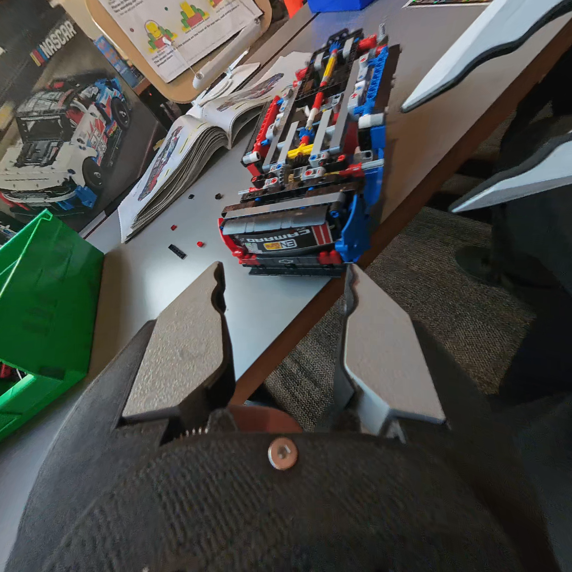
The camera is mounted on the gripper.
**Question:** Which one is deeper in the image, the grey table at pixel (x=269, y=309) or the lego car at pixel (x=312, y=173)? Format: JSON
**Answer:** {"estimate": "grey table"}

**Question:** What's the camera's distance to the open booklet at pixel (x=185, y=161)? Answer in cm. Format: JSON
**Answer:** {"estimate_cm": 41.0}

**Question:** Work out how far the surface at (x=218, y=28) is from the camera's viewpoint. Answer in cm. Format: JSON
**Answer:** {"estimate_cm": 52.4}

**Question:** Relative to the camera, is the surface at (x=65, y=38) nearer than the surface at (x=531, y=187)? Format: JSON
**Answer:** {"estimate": false}

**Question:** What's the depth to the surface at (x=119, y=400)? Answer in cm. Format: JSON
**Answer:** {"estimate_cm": 6.3}

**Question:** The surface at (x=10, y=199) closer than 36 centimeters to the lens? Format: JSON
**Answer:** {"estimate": false}

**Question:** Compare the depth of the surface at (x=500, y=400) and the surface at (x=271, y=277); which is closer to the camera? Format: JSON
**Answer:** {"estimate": "surface at (x=271, y=277)"}

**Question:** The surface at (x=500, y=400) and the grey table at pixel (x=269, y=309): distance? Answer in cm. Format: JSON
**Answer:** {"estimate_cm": 33.0}

